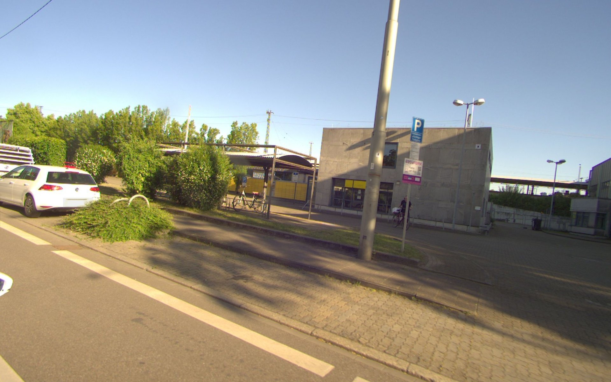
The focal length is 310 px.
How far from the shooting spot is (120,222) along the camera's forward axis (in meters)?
7.49

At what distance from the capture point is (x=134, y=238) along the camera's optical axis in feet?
24.4

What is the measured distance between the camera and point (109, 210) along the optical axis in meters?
7.89

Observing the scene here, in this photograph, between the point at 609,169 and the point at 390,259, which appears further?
the point at 609,169

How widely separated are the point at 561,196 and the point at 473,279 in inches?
2927

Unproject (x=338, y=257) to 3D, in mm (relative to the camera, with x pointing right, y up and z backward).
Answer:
(732, -1291, -7329)

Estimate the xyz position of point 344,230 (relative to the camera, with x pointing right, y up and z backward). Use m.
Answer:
(1.38, -1.11, -11.53)

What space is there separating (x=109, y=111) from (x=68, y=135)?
10.1 metres

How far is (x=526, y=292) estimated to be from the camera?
602 centimetres

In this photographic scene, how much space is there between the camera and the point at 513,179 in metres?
74.6

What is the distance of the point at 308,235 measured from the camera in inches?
355

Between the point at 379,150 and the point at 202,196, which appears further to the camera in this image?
the point at 202,196

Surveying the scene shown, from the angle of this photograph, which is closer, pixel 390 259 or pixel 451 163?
pixel 390 259

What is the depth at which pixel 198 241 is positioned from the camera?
7819 millimetres

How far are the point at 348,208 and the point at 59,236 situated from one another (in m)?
20.2

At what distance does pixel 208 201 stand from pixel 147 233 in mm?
3908

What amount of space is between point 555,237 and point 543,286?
2658 centimetres

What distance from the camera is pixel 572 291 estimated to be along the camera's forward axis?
6.71m

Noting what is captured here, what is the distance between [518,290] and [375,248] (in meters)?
3.12

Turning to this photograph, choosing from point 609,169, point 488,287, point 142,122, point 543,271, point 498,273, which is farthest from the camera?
point 609,169

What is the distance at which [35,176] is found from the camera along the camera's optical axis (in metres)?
9.13

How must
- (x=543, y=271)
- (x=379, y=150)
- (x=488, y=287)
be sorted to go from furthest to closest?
(x=543, y=271)
(x=379, y=150)
(x=488, y=287)

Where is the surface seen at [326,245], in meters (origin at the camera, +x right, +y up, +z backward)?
(0.50, -1.16, -8.15)
